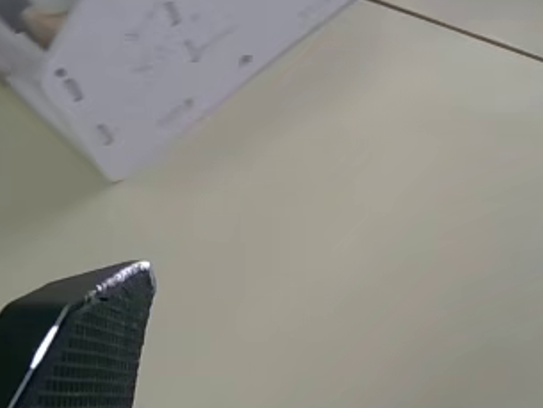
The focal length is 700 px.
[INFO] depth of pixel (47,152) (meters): 0.345
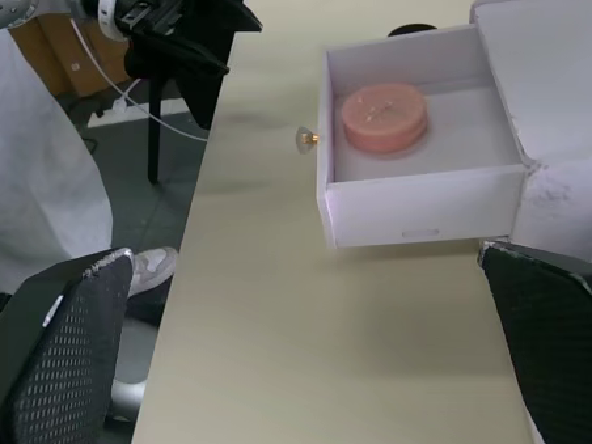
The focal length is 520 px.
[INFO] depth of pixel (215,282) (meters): 0.368
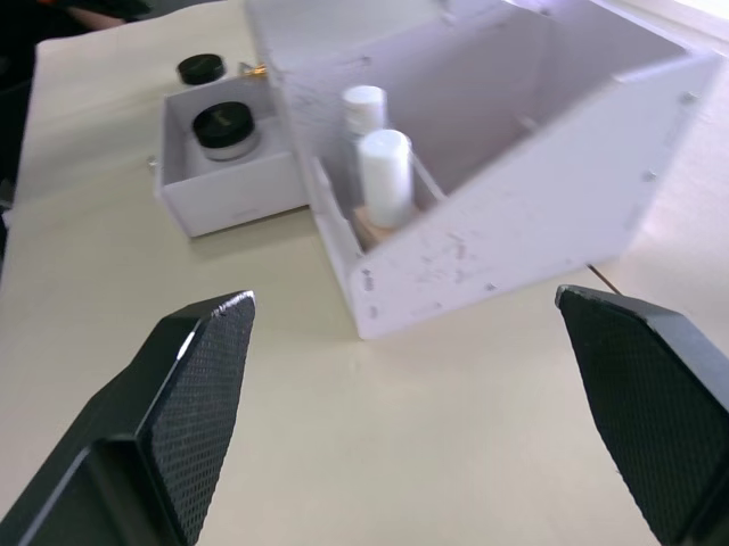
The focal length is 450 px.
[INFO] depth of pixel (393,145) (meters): 0.194
